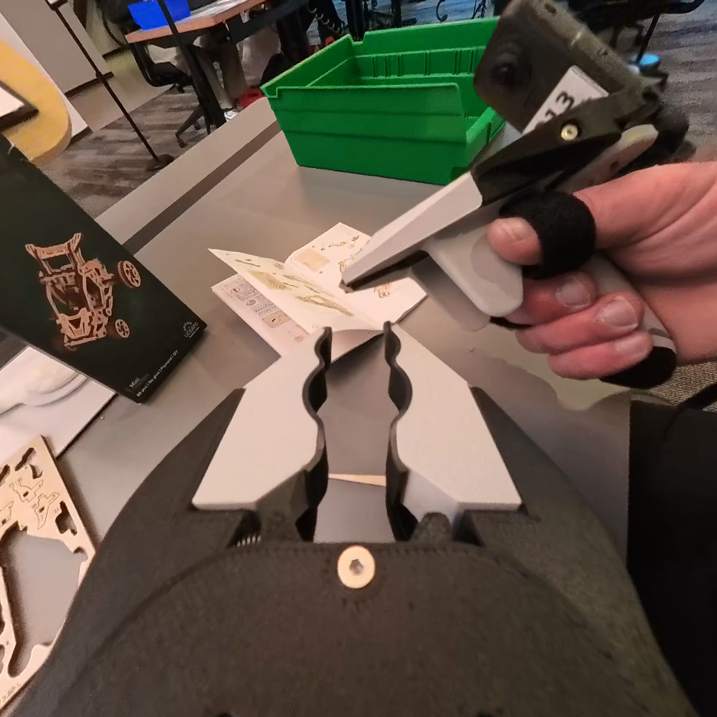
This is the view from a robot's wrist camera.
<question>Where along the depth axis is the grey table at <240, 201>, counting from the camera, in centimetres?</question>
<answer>~45.4 centimeters</answer>
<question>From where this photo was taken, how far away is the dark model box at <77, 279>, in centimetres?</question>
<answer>~21.9 centimeters</answer>
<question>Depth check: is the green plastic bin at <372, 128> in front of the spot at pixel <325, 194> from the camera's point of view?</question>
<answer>Yes</answer>
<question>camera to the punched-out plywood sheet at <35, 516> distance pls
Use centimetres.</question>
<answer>~22.1 centimeters</answer>
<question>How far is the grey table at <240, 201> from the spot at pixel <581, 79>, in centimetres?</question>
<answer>~43.0 centimeters</answer>
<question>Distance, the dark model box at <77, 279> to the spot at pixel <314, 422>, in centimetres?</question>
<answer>~24.8 centimeters</answer>
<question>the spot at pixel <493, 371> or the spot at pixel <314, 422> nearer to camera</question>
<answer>The spot at pixel <314, 422></answer>
